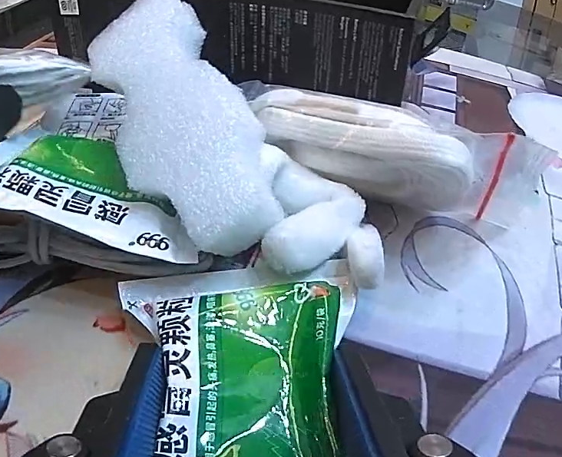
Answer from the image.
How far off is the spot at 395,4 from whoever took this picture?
It's 0.254 metres away.

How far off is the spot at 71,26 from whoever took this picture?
It's 0.206 metres away.

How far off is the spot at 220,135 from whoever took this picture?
It's 0.121 metres away.

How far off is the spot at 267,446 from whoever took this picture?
It's 0.100 metres away.

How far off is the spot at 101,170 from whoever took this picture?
It's 0.144 metres away.

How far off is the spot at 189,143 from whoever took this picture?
It's 0.121 metres away.

